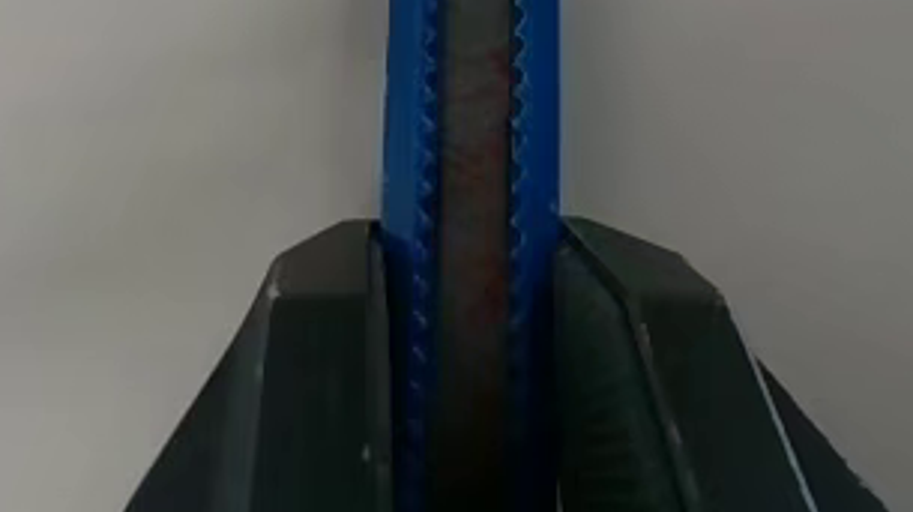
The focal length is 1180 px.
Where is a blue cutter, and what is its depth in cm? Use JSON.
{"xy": [471, 61], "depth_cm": 9.7}
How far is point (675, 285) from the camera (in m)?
0.08
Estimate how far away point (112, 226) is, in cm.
11.0
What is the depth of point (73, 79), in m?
0.12
